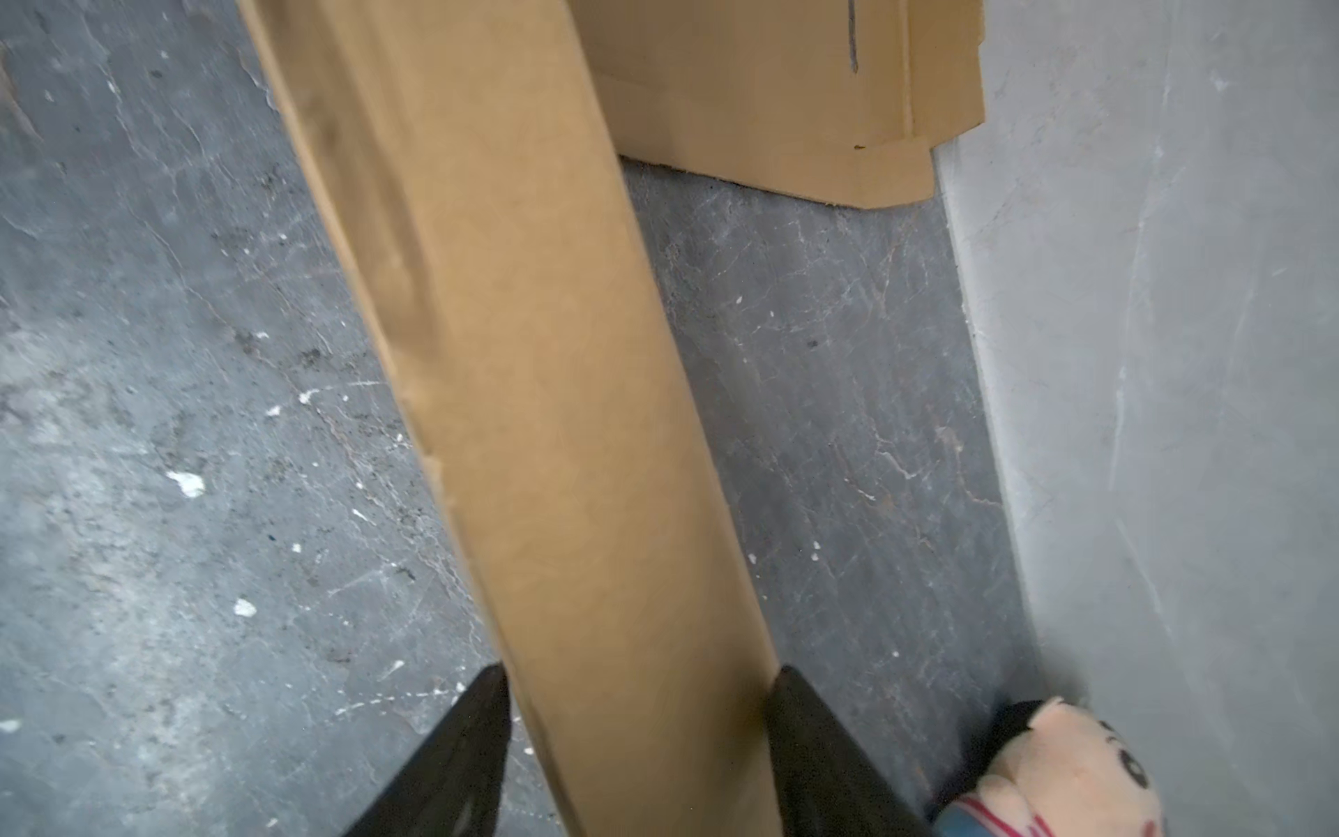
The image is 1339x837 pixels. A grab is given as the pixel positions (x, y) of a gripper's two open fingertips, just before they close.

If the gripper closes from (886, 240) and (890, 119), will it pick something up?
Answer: Yes

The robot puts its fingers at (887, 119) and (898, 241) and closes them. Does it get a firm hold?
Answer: Yes

